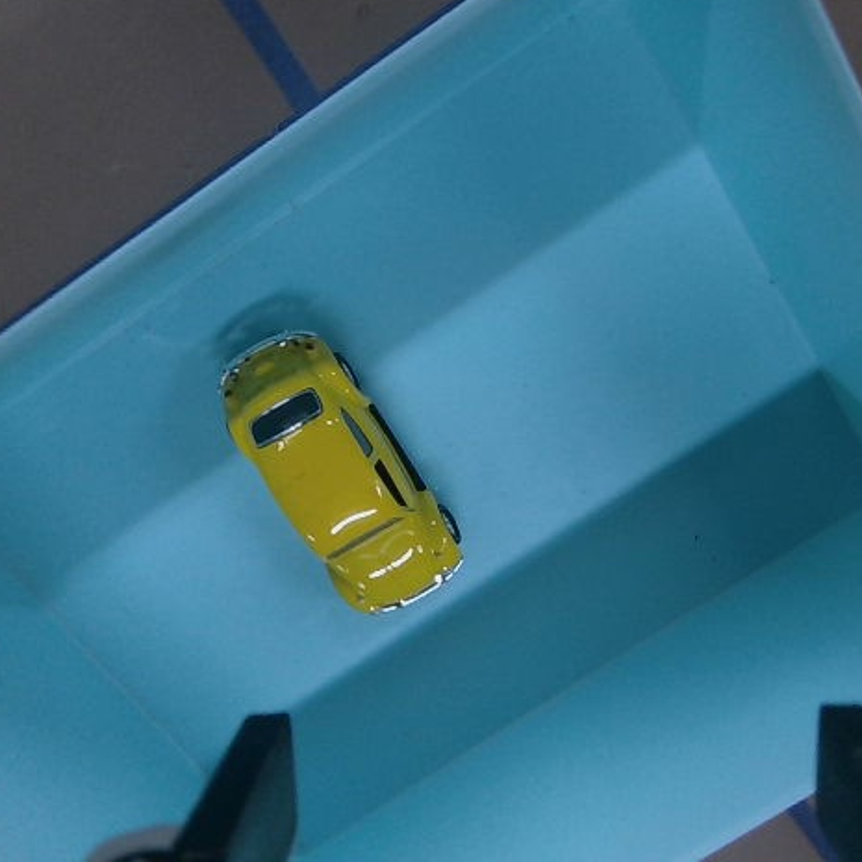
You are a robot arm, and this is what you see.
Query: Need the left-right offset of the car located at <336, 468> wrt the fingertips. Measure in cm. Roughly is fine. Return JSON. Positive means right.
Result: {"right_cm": -6}
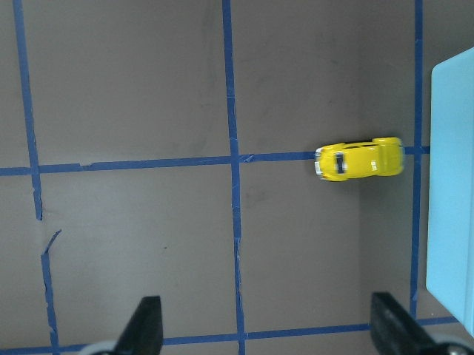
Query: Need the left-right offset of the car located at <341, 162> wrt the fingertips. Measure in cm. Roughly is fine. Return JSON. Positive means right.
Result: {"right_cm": 11}
